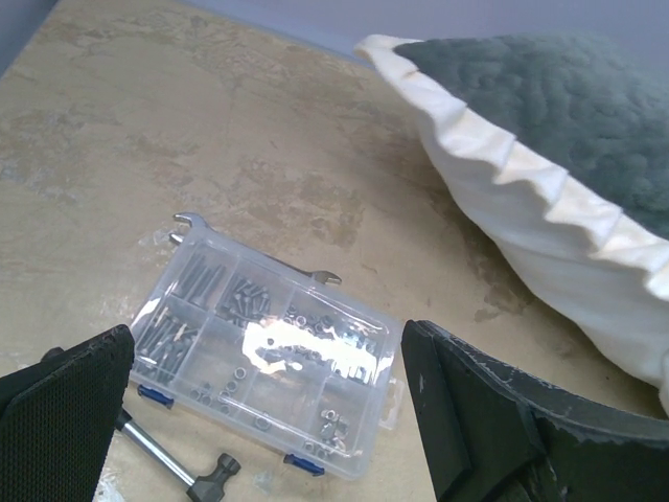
> The wrench at (193, 223) vs point (336, 91): is the first one nearer the camera?
yes
> Please tell me whether point (66, 325) or the pillowcase at (602, 115) is farther from the camera.
the pillowcase at (602, 115)
> In terms of depth, which comes first from the camera: point (558, 328) or point (77, 374)?
point (77, 374)
> Which has more distance from the camera: point (176, 84) or point (367, 106)?
point (367, 106)
